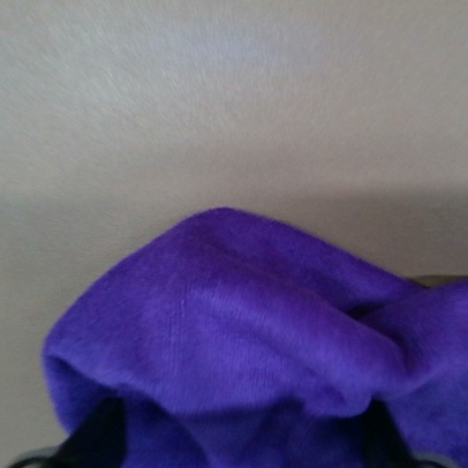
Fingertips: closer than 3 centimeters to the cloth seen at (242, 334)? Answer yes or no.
No.
